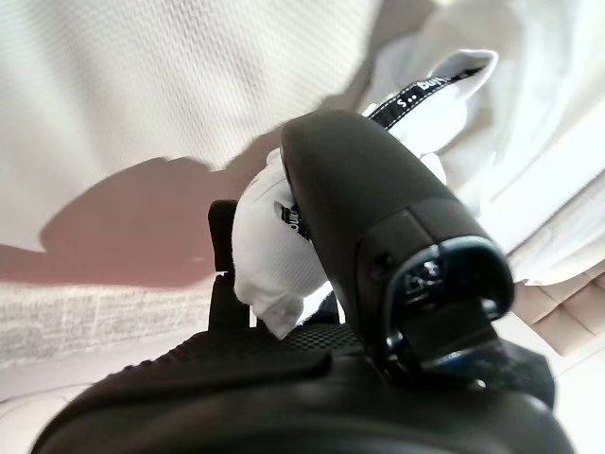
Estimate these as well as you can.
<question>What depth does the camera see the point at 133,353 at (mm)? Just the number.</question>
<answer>1266</answer>
